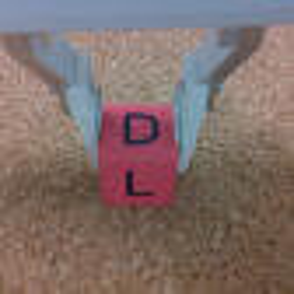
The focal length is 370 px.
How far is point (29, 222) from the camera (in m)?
0.171
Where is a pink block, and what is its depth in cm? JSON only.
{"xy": [138, 155], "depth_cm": 15.9}
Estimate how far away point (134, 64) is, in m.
0.250
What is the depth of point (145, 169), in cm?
16.4
